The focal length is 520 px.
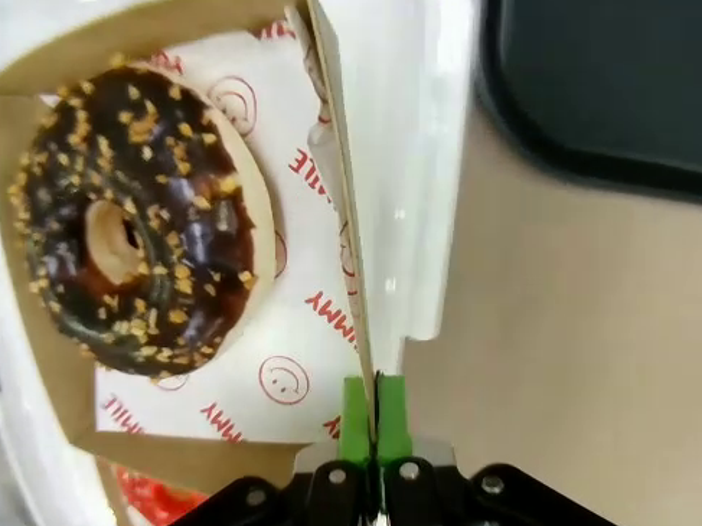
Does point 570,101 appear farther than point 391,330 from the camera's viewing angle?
No

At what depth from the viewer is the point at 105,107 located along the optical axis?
12.3cm

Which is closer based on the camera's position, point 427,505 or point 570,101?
point 427,505

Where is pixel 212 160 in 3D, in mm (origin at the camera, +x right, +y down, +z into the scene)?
(-34, -25, 123)

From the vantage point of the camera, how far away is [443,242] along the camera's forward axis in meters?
0.223

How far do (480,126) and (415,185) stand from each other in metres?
0.042

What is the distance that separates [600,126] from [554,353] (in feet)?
0.387

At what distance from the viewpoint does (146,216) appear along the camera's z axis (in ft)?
0.413

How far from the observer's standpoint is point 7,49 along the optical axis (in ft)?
0.812

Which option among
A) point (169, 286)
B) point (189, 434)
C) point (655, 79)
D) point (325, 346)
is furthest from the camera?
point (655, 79)

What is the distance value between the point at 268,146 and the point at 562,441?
0.241 m

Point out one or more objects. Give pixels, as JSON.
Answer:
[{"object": "chocolate-frosted donut", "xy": [133, 222]}]

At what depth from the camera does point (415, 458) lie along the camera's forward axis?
0.360 feet

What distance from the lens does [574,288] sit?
0.245 metres

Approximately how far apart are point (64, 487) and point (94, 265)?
1.105 feet

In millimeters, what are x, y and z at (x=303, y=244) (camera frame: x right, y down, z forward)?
(-13, -5, 148)

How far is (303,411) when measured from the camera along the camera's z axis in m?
0.166

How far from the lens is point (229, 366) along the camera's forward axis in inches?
6.59
